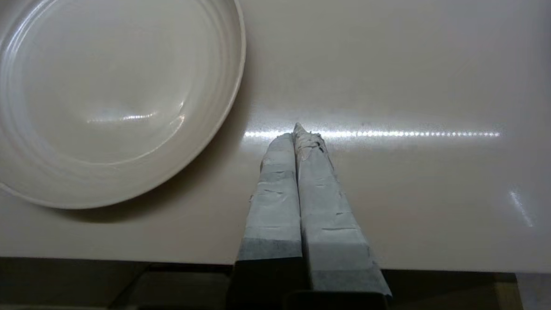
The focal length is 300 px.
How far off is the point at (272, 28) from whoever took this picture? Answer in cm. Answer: 21.9 centimeters
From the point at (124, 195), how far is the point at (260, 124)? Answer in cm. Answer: 9.7 centimeters
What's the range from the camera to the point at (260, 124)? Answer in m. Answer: 0.206 meters
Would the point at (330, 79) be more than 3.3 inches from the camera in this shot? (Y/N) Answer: Y
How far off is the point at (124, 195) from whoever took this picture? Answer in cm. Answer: 18.0 centimeters
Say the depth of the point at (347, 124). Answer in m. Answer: 0.203 meters
